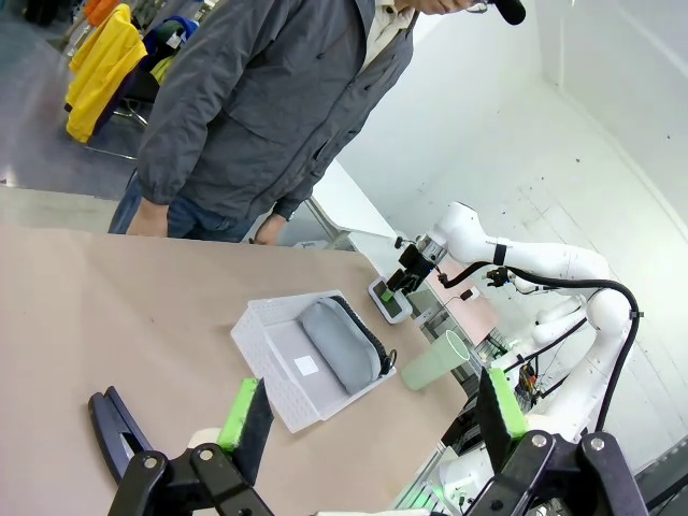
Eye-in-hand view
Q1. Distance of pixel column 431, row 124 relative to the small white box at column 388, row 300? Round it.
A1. 270 cm

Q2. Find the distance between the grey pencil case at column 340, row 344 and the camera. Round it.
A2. 70 cm

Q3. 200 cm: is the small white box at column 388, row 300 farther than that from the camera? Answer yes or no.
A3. no

